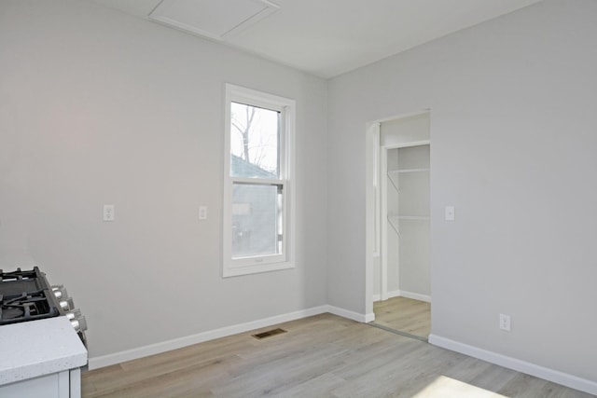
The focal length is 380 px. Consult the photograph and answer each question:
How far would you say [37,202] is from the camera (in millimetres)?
2521

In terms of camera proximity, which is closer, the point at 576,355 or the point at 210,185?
the point at 576,355

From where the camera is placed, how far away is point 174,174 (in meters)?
3.14

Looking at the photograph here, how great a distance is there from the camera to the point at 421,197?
16.1 feet

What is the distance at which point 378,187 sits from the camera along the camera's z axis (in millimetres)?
4840

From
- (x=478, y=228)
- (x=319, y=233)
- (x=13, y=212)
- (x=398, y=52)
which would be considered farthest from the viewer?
(x=319, y=233)

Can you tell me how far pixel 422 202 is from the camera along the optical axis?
193 inches

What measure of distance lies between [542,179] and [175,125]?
2847mm

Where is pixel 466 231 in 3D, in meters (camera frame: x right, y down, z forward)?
(1.37, 0.27, 3.06)

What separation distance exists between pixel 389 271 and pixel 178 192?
3.04m

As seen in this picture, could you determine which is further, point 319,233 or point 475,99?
point 319,233

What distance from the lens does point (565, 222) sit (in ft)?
8.36

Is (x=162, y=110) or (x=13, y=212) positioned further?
(x=162, y=110)

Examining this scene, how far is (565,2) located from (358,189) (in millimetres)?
2246

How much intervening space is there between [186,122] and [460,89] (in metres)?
2.33

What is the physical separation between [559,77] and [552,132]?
1.24ft

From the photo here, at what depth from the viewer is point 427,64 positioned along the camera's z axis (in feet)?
11.1

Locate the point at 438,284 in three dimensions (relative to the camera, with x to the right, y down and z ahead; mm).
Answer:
(1209, 739, 3232)

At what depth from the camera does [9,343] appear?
907 millimetres

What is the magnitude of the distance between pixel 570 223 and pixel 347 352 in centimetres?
188

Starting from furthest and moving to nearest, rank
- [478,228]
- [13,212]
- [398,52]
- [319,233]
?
[319,233] > [398,52] > [478,228] > [13,212]

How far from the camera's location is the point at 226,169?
11.3 feet

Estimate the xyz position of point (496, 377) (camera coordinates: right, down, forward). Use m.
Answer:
(1.38, 1.25, 2.61)
